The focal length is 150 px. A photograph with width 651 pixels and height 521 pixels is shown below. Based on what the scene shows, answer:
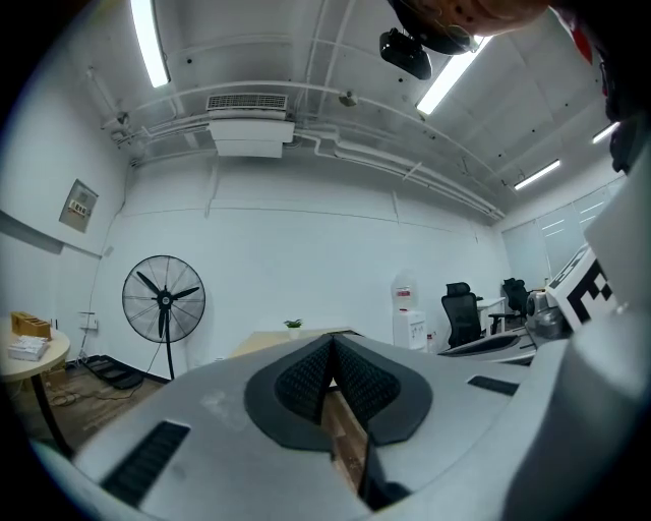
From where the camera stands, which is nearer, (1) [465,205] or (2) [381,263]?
(2) [381,263]

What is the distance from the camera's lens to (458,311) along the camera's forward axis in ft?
4.696

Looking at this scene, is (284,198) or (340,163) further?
(340,163)

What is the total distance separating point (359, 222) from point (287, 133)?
4.517ft

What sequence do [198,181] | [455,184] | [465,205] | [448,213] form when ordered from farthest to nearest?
[465,205] → [448,213] → [455,184] → [198,181]

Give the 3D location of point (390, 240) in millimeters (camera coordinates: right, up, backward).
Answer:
(850, 271, -2018)

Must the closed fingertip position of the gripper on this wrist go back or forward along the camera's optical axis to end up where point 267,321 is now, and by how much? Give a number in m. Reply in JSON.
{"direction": "forward", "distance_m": 1.313}

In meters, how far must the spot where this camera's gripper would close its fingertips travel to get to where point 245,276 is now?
1.608

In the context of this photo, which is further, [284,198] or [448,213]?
[448,213]

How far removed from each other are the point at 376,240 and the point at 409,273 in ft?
1.928

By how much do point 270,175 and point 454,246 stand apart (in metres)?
3.298

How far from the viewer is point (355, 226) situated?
6.343ft

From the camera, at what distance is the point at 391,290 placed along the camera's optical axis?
184.1cm

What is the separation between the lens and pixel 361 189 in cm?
212.5

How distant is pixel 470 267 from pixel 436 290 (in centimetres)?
129.3

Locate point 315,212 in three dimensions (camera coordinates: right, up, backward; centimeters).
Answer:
(-15.3, 59.7, -184.4)

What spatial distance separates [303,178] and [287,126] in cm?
71.0

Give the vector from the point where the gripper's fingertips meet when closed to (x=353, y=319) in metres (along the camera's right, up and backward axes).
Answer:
(0.274, -0.604, -1.531)

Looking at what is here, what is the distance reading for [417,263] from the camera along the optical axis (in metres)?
2.056

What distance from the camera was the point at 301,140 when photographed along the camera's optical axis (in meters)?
1.818

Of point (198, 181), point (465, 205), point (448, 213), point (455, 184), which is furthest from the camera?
point (465, 205)

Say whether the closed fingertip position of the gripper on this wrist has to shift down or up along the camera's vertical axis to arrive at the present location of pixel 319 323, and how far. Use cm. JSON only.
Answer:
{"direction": "down", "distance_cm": 60.8}

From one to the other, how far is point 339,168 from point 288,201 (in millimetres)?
1011

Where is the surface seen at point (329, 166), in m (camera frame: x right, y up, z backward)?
(0.012, 1.415, -2.098)

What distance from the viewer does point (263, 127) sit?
1269mm

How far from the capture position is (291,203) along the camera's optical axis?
5.882 ft

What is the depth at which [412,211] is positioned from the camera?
2.295 meters
